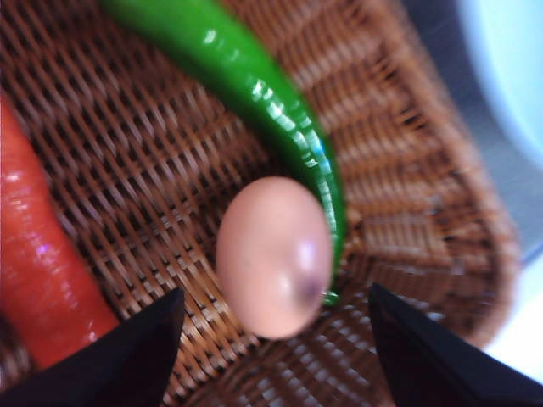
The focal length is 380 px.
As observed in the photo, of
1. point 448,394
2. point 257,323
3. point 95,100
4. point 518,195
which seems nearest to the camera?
point 448,394

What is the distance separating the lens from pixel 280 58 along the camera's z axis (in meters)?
0.164

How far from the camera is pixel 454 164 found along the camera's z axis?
14.3cm

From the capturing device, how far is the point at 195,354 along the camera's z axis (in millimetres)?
165

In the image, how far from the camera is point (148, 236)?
15.8cm

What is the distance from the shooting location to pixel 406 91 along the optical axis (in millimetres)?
139

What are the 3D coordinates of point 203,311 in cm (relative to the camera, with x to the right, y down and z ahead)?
(-3.4, 4.7, 16.5)

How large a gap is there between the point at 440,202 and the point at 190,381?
12.8cm

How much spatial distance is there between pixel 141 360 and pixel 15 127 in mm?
84

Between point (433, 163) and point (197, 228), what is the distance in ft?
0.325

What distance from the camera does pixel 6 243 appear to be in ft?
0.380

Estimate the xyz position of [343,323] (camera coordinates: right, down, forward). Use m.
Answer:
(0.027, 0.053, 0.169)

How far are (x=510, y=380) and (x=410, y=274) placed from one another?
3.96 inches

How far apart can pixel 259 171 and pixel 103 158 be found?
0.209ft

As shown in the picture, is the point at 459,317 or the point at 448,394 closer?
the point at 448,394

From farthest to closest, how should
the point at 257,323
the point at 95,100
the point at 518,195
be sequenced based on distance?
the point at 518,195
the point at 95,100
the point at 257,323

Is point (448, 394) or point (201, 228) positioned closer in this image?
point (448, 394)

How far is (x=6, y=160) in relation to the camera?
114 millimetres

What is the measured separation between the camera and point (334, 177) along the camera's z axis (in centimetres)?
15.5

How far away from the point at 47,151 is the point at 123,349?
96mm

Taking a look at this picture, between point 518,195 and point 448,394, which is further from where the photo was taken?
point 518,195

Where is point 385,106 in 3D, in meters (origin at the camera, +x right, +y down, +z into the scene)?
(0.039, -0.037, 0.146)

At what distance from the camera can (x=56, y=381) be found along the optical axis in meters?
0.072
